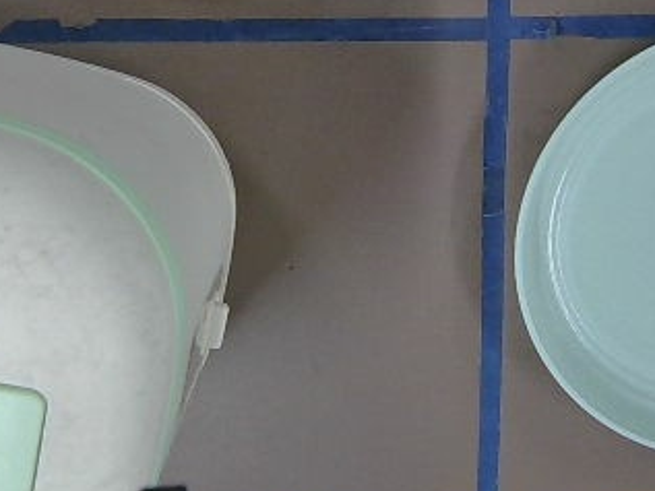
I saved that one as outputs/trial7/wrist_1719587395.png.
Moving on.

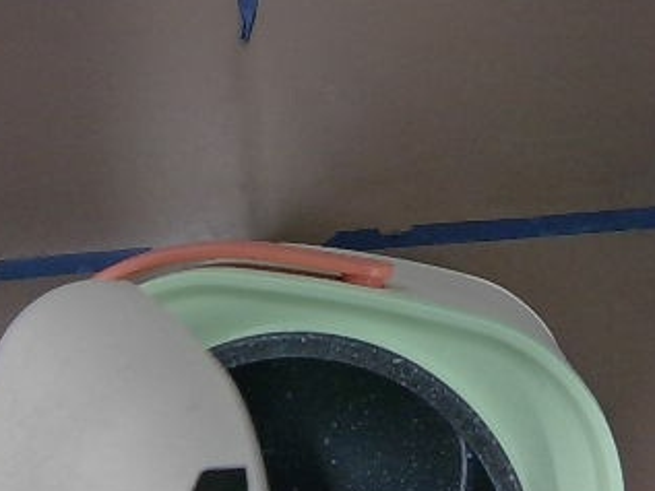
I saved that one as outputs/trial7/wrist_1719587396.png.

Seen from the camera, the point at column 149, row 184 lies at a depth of 47.6 centimetres.
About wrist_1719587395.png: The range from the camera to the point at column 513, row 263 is 44.1 centimetres.
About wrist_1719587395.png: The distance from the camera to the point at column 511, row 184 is 42.9 centimetres.
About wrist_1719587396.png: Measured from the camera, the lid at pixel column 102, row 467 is 25.6 centimetres away.
